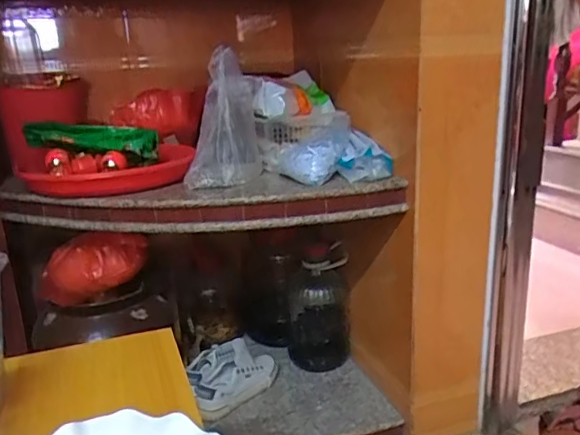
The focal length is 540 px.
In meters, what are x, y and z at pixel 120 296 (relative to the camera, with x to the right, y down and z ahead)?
(-0.363, 0.169, 1.165)

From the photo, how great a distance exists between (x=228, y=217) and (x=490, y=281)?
1.811 feet

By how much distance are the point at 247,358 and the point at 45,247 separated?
1.710 feet

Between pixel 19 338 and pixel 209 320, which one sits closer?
pixel 19 338

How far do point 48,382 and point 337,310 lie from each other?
33.05 inches

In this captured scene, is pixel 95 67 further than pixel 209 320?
No

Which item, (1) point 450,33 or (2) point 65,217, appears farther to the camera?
(2) point 65,217

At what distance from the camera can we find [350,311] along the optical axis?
1.30 metres

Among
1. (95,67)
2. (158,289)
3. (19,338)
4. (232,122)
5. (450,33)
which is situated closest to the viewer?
(450,33)

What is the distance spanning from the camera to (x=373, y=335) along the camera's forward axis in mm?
1331

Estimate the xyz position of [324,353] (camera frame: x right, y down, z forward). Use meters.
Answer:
(0.087, 0.340, 1.359)

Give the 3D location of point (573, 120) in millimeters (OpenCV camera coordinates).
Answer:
(1266, -431, 2424)

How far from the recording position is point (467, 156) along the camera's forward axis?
3.342 feet

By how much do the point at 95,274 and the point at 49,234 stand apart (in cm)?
13.2

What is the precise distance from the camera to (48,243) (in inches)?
45.82

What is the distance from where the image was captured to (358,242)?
1240mm

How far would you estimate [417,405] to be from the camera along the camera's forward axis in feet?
3.71

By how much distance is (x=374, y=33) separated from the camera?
969 millimetres

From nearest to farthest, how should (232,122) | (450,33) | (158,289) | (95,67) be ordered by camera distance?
(450,33) → (232,122) → (95,67) → (158,289)

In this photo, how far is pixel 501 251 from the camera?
110.5 centimetres

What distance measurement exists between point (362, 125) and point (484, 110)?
0.30 metres

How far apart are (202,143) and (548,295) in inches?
58.14

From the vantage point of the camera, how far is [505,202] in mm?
1076
